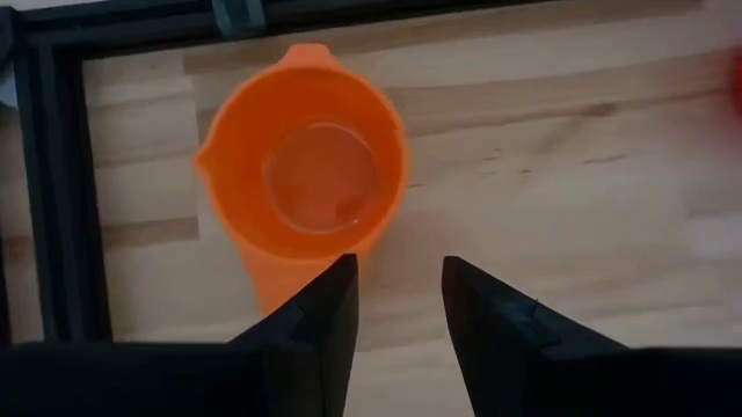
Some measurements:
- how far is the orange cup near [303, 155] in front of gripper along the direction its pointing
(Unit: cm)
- 10.7 centimeters
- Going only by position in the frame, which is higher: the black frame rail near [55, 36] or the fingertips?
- the black frame rail near [55, 36]
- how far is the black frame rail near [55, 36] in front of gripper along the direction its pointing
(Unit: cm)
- 11.3 centimeters
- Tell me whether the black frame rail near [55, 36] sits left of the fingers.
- yes
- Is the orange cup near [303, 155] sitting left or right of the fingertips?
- left
